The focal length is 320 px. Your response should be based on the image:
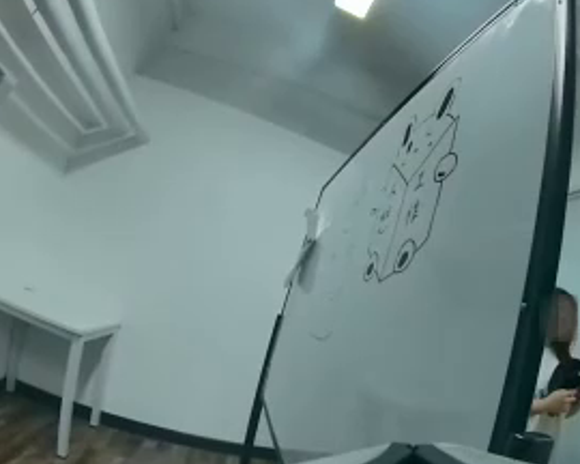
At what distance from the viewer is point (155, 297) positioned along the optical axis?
239.8 cm

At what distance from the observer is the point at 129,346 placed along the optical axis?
2.311 metres

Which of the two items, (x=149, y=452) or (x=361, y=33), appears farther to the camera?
(x=361, y=33)

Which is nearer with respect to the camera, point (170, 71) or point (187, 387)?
point (187, 387)

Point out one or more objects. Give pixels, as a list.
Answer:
- whiteboard [445, 269]

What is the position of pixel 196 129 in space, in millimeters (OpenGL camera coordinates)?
(-741, 789, -2660)

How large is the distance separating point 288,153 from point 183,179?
824 mm

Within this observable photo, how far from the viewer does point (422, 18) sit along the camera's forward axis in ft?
7.300

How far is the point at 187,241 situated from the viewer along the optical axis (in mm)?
2498

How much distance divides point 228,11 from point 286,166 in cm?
154.6

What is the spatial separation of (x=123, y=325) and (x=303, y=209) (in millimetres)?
1579

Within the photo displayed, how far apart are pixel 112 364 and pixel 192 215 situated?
47.34 inches

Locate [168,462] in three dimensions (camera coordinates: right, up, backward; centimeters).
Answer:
(-90.8, -144.7, -190.5)

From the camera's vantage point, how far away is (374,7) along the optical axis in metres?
2.335

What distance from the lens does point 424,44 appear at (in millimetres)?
2450

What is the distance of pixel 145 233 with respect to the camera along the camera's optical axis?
97.38 inches

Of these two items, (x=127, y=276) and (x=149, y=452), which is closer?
(x=149, y=452)

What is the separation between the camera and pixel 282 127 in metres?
2.751
